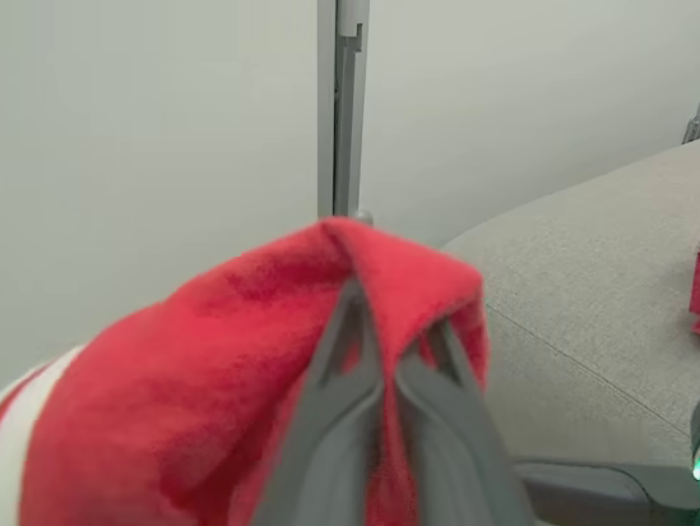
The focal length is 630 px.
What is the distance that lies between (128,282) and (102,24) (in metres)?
0.276

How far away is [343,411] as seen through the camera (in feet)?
0.247

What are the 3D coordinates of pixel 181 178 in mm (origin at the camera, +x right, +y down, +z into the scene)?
(-182, -93, 693)

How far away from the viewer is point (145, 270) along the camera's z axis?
28.30 inches

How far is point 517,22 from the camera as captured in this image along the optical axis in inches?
35.85

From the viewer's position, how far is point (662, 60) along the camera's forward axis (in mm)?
1223

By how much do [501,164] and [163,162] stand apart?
23.76 inches

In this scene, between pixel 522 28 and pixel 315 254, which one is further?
pixel 522 28

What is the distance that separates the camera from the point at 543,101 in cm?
104.5

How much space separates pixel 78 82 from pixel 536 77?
28.00 inches

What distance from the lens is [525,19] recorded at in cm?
91.8

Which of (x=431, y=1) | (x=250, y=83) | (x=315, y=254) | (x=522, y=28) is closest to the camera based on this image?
(x=315, y=254)

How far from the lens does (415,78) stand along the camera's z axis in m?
0.840

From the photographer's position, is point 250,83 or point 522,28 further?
point 522,28

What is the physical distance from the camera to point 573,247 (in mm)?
585

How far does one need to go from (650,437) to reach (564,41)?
2.517ft

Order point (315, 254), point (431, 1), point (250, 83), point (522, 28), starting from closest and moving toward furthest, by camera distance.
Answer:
point (315, 254), point (250, 83), point (431, 1), point (522, 28)

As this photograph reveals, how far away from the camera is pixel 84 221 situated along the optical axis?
64.7 centimetres

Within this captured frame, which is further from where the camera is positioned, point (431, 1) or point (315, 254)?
point (431, 1)

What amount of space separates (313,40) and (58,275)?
0.377 meters

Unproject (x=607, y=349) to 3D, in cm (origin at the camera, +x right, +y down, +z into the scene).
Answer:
(20.4, 6.8, 47.7)

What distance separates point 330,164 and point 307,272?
2.392ft

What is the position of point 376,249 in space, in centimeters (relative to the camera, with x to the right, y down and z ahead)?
(0.4, -0.2, 9.2)
